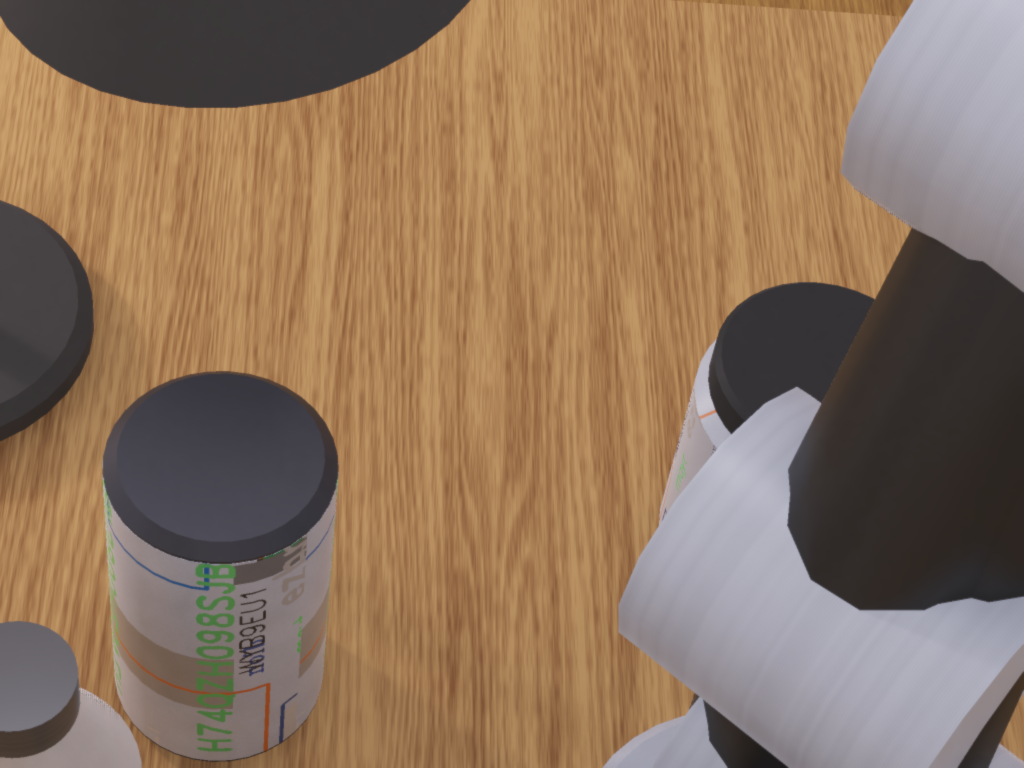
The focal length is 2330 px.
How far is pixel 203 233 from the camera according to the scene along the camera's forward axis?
0.863 m

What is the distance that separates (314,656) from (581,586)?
4.40 inches

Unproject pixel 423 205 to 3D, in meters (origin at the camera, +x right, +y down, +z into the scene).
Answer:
(-0.033, -0.067, 0.882)

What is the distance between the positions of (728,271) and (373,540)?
18.3 cm

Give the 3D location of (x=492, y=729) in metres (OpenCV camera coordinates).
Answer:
(-0.006, 0.111, 0.749)

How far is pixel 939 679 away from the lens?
536 millimetres

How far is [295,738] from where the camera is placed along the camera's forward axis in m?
0.740

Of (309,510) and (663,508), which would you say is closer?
(309,510)

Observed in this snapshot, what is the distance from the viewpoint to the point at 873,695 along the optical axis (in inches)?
21.33

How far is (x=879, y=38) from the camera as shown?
96.4 centimetres

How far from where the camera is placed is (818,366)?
724 millimetres

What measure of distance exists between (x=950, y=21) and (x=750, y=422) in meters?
0.129

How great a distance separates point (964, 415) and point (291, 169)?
42.8 cm

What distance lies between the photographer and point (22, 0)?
0.625 m

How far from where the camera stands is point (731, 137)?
921 millimetres

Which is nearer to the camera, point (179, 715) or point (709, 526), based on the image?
point (709, 526)

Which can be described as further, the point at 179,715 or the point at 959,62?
the point at 179,715

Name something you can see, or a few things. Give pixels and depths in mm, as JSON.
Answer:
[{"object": "can", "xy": [219, 562], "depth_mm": 638}]
